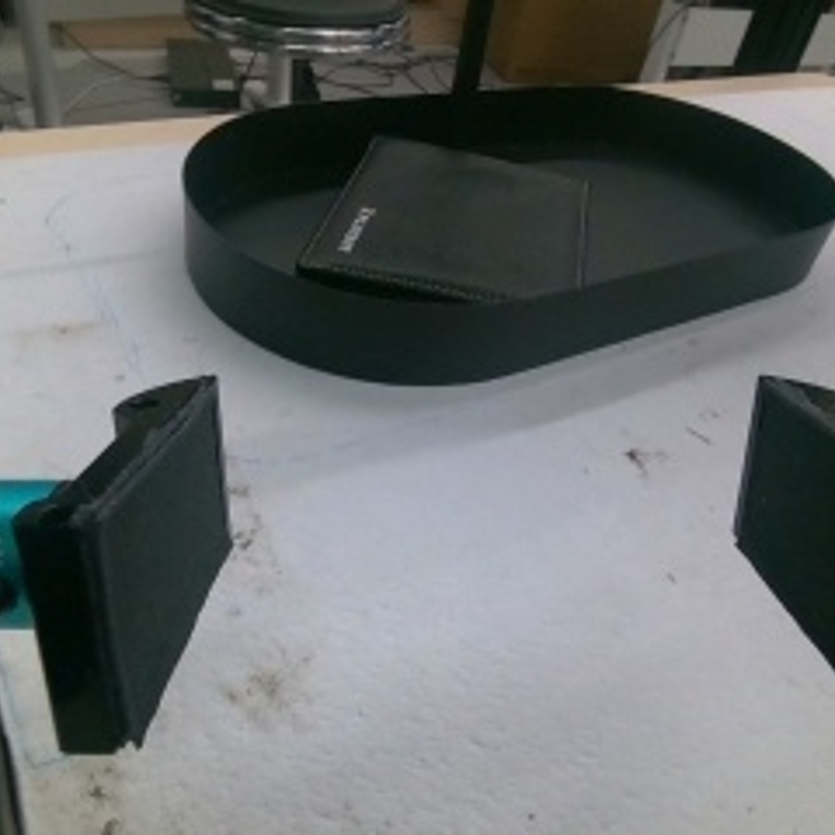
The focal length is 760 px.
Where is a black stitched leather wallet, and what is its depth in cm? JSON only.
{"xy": [457, 224], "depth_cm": 28.7}
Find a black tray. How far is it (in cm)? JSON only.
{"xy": [718, 207], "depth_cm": 37.5}
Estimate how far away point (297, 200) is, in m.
0.313
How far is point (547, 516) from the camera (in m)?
0.203
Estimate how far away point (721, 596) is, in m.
0.191
